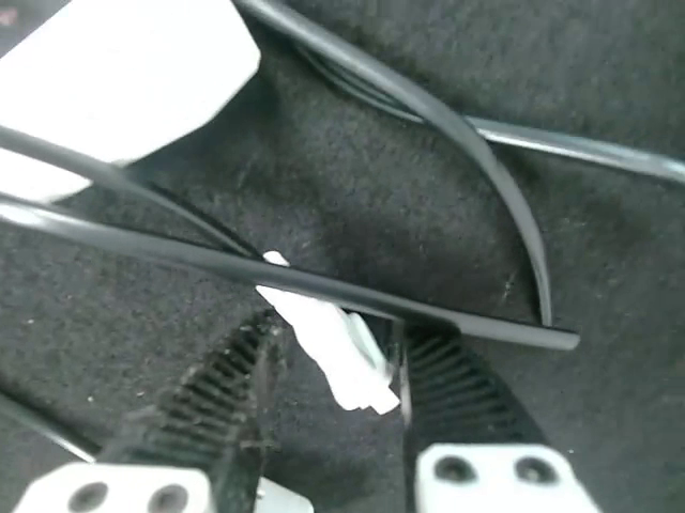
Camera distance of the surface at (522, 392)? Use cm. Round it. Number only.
13
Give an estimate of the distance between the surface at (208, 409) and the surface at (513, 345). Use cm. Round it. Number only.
8
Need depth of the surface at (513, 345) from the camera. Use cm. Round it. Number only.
13
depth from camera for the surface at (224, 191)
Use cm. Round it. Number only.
11
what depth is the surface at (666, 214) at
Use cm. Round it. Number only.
11
